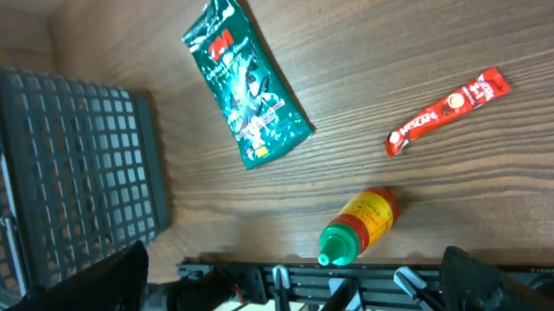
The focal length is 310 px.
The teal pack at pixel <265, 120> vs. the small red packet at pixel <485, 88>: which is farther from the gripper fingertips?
teal pack

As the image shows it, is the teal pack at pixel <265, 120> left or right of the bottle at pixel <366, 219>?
left

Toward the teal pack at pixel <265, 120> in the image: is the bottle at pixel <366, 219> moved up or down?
up

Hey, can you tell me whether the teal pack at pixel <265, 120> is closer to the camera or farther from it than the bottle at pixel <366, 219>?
farther

